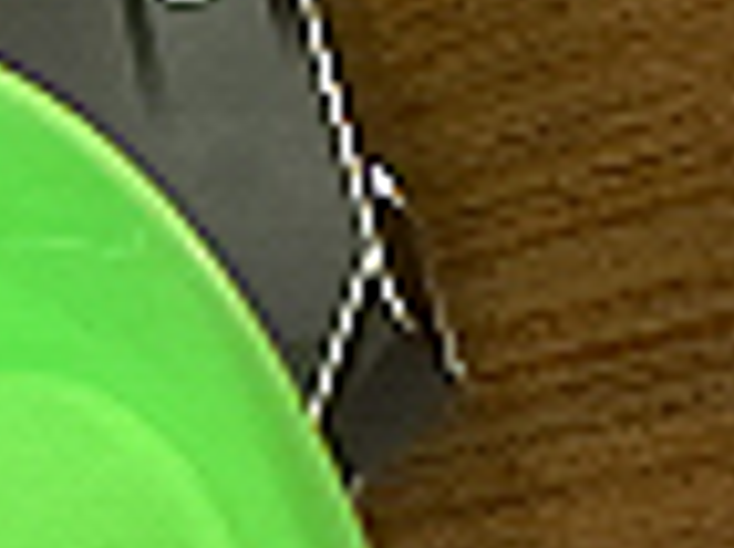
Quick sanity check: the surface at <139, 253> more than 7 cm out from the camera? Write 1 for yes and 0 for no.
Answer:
1
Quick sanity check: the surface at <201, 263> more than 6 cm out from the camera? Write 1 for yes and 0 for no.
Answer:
1
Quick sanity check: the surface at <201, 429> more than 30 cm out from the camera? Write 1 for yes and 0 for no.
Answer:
0
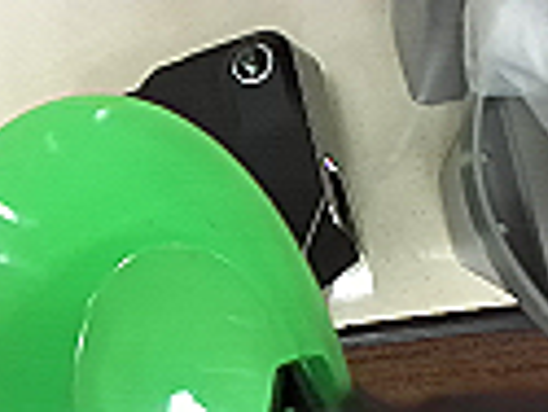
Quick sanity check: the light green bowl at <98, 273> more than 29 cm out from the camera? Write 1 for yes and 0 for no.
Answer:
0
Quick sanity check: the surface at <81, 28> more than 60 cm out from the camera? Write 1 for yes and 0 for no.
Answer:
1
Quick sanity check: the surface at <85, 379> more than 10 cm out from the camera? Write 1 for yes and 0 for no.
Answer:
1
